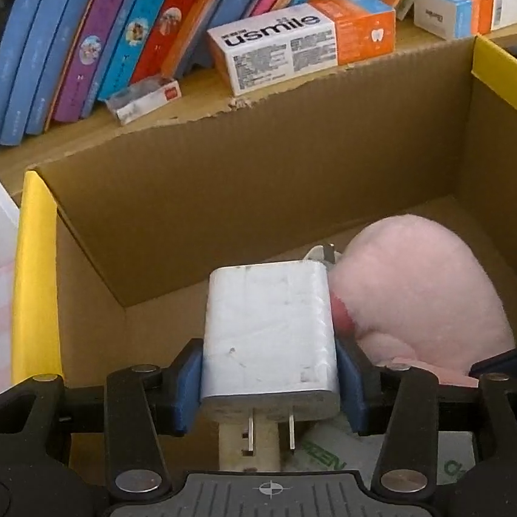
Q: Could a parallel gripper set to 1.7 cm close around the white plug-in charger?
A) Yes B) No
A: B)
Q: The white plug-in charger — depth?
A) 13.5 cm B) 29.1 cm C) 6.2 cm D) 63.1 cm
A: A)
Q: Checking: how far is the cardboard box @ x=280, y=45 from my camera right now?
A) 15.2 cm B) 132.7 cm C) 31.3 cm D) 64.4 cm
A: C)
